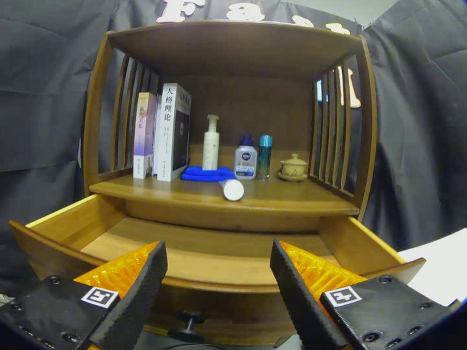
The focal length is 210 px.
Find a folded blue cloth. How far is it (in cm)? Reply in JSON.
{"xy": [208, 174], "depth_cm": 53.2}
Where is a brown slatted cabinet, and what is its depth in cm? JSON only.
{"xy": [230, 114], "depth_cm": 67.9}
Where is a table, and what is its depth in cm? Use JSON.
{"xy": [295, 196], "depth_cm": 42.5}
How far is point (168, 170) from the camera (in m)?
0.498
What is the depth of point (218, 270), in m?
0.309
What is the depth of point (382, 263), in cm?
19.4
